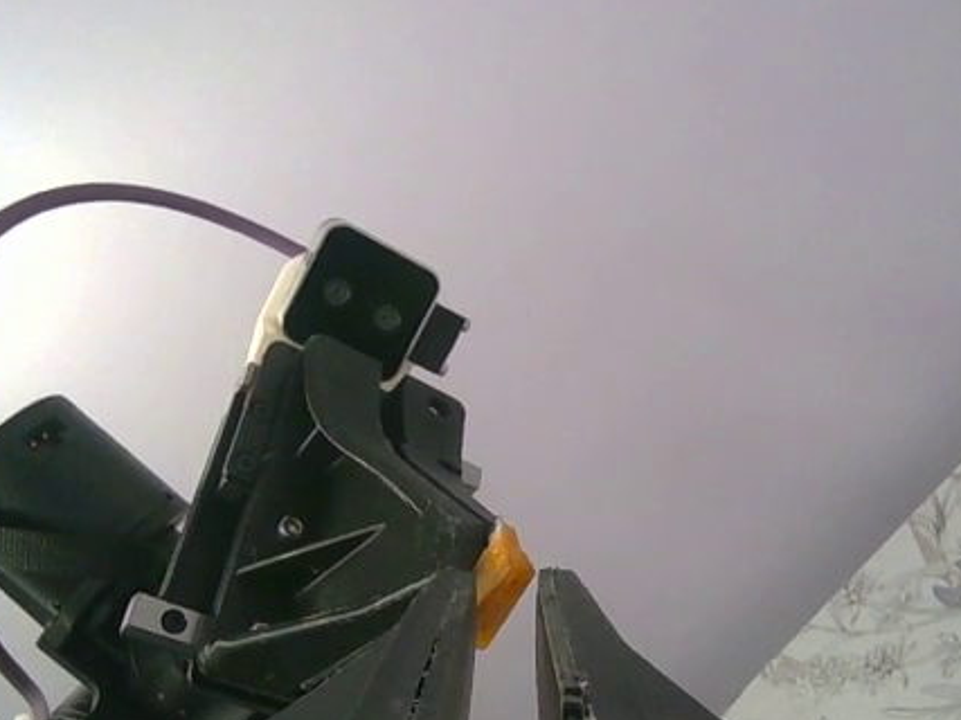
**Question:** Could you tell me how far to the left or right the yellow fuse located at [505, 570] is from the fingers? [millimetres] Just the number. Count right as positive.
**Answer:** 4

